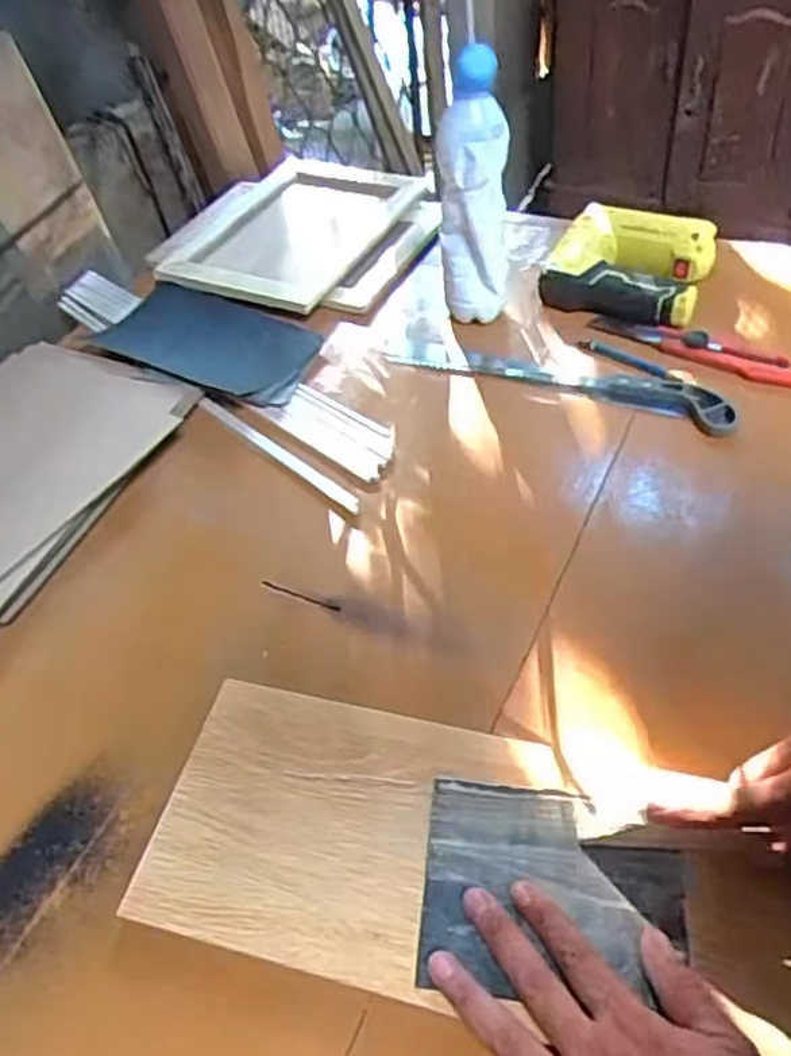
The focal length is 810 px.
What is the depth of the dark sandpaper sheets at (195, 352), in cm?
81.0
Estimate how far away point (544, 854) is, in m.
0.445
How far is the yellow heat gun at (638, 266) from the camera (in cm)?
82.8
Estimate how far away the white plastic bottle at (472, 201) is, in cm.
75.3
